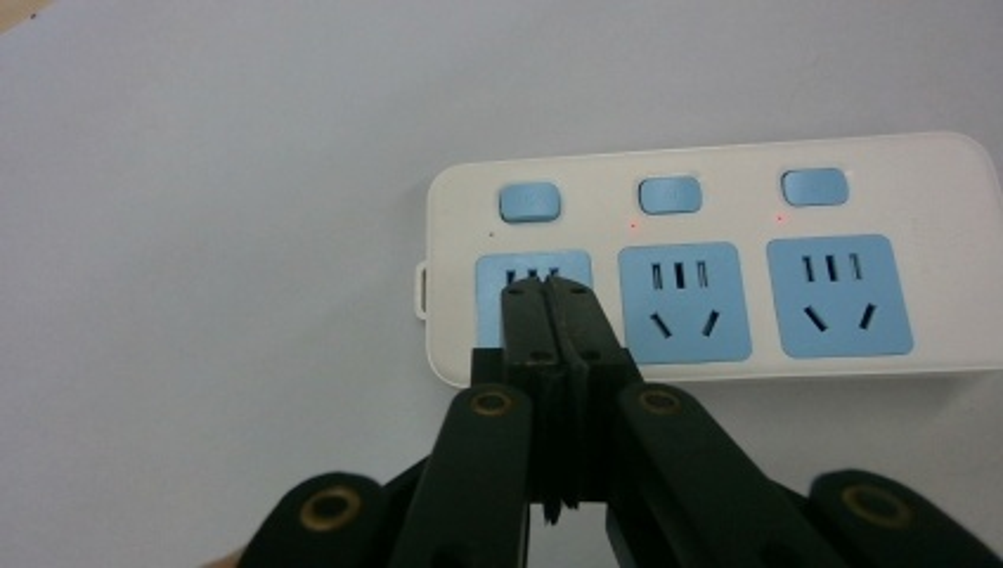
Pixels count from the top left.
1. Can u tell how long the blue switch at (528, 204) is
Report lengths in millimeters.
Roughly 18 millimeters
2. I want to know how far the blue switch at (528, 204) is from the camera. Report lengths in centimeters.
Roughly 15.7 centimeters
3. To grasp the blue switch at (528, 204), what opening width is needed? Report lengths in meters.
Roughly 0.012 meters
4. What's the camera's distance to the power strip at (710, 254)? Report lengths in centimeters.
Roughly 14.9 centimeters
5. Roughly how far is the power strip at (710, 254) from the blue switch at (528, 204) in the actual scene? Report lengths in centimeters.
Roughly 5.5 centimeters
